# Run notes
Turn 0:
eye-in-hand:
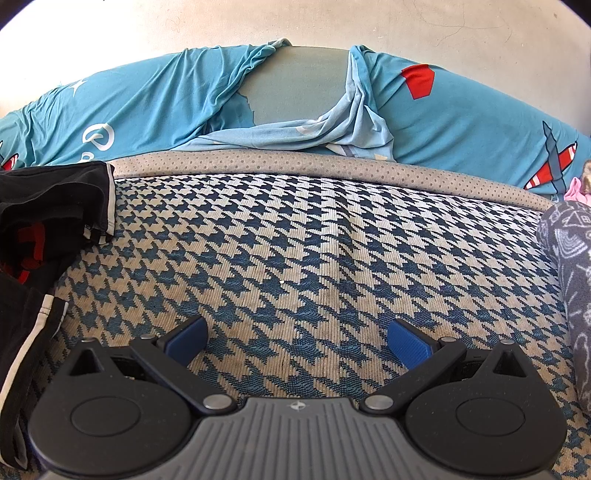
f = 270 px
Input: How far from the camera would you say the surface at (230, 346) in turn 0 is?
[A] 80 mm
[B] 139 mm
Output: [B] 139 mm
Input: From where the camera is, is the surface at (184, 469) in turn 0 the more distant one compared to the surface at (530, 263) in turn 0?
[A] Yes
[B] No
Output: [B] No
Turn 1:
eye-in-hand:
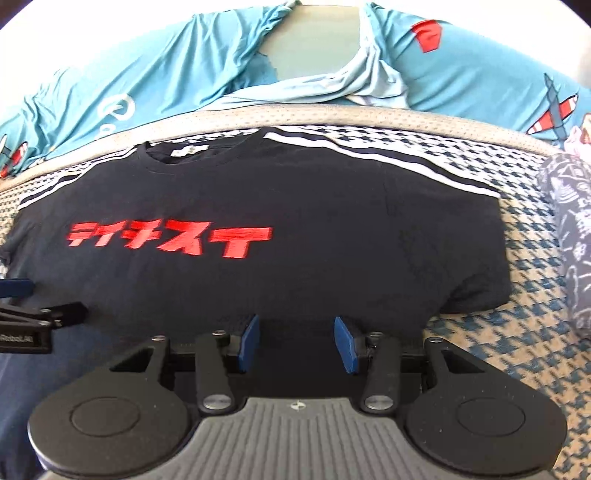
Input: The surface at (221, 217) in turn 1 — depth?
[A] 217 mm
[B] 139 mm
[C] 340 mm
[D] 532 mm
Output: [A] 217 mm
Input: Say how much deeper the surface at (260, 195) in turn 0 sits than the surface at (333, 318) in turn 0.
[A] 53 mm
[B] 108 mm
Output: [B] 108 mm
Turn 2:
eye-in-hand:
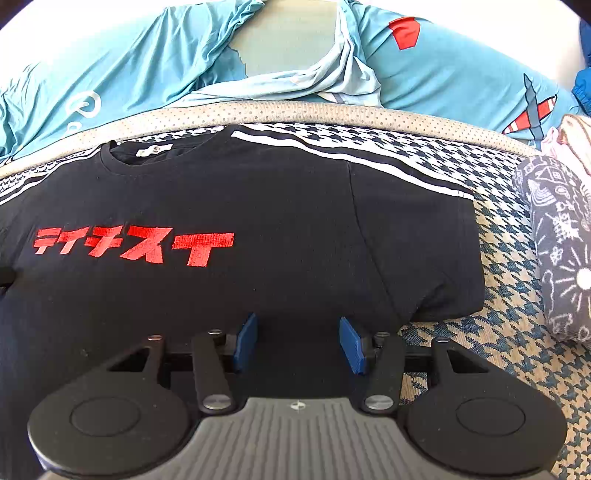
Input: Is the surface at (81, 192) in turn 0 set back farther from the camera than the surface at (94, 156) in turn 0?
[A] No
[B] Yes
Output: [A] No
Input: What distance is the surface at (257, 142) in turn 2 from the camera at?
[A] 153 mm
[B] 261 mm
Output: [B] 261 mm
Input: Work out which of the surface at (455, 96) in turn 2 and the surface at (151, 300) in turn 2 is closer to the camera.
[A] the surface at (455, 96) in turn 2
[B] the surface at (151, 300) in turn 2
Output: [B] the surface at (151, 300) in turn 2
